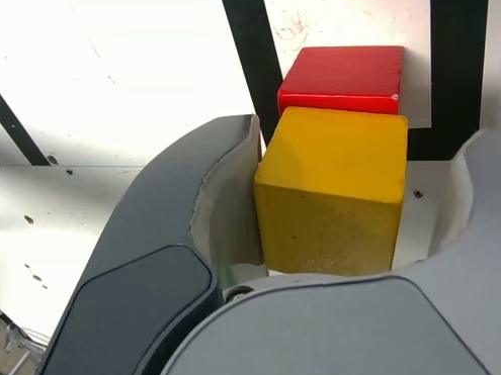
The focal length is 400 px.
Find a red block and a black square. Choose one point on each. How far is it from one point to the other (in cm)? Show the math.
Red block: at (348, 75), depth ≈ 14.0 cm
Black square: at (455, 33), depth ≈ 14.4 cm
Difference in the image plane ≈ 4.4 cm
Depth difference = 14.4 - 14.0 = 0.4 cm
Total distance = √(difference in the image plane² + depth difference²) = √(4.4² + 0.4²) = 4.4 cm
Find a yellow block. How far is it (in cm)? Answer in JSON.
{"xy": [324, 179], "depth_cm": 10.7}
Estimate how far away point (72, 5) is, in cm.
18.9
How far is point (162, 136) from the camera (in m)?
0.227
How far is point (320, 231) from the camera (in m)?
0.111
